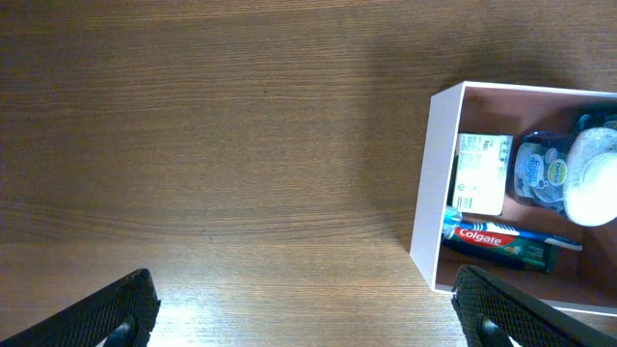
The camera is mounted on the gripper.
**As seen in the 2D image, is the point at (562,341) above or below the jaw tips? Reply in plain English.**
The point at (562,341) appears below the jaw tips in the 2D image.

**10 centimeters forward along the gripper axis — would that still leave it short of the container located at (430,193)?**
yes

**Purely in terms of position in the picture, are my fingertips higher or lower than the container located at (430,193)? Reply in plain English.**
In the picture, the fingertips appear lower than the container located at (430,193).

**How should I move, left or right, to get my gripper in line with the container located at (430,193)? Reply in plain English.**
To line up with the container located at (430,193), the gripper must shift right.

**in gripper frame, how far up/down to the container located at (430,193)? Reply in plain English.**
The up/down move of the end effector in its own frame that lines it up with the container located at (430,193) is 8.7 centimeters down.

